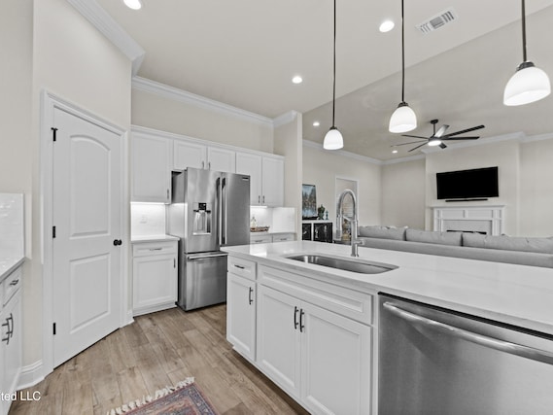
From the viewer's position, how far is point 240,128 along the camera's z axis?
4.48 metres

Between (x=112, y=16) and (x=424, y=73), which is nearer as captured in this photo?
(x=112, y=16)

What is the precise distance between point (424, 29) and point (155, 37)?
266 centimetres

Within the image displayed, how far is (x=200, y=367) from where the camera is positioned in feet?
6.58

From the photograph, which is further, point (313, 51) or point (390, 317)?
point (313, 51)

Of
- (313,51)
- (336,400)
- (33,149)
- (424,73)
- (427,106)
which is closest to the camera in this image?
(336,400)

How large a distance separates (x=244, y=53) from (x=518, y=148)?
6.95 meters

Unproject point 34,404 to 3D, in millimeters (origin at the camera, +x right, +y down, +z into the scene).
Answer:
(-1551, 1262, 1577)

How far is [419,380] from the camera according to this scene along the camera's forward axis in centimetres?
109

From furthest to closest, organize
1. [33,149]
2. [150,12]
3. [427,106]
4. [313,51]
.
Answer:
[427,106], [313,51], [150,12], [33,149]

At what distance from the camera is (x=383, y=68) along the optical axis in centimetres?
319

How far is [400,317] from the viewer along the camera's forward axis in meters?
1.10

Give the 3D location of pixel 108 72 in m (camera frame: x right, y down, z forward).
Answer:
(-1.70, -1.36, 2.52)

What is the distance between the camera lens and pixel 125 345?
2.30 meters

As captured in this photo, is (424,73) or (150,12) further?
(424,73)

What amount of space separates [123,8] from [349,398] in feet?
11.0

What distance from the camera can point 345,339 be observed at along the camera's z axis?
132cm

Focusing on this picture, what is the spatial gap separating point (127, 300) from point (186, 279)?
2.14 feet

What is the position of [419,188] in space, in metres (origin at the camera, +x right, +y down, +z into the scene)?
(4.41, -0.60, 8.15)

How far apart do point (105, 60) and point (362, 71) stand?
2.88 m

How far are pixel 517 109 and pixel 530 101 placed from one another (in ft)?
14.4

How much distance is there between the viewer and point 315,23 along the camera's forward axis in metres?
2.46

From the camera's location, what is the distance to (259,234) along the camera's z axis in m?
4.16
